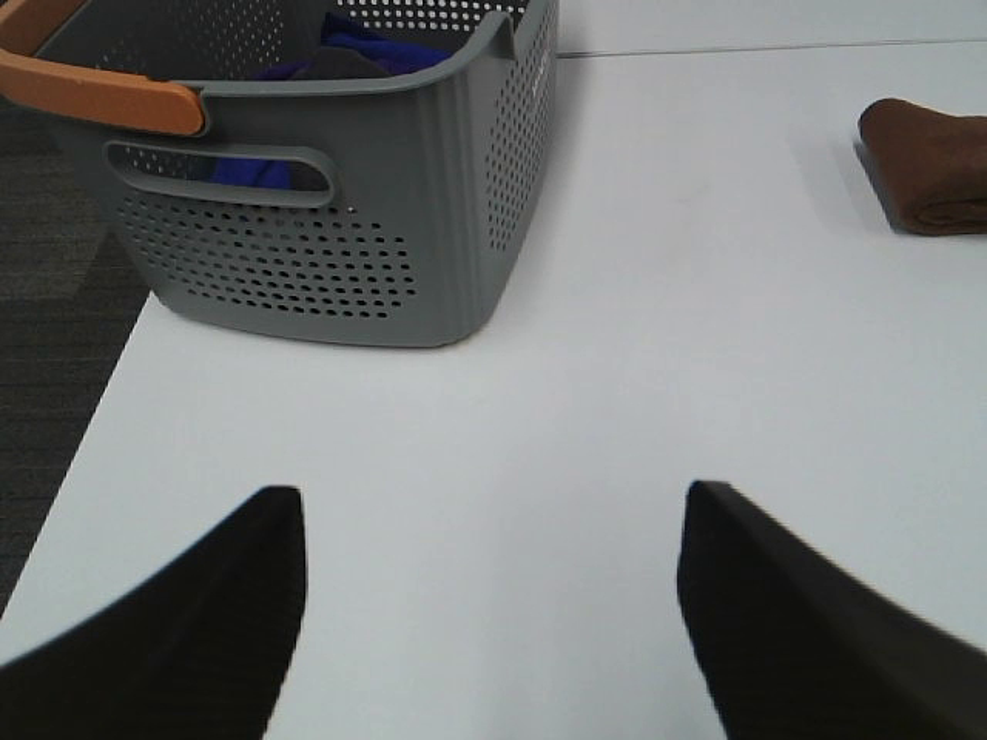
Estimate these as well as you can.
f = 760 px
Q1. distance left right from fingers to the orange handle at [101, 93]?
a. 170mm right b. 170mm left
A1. b

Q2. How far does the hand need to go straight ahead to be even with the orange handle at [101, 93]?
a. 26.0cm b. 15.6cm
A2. a

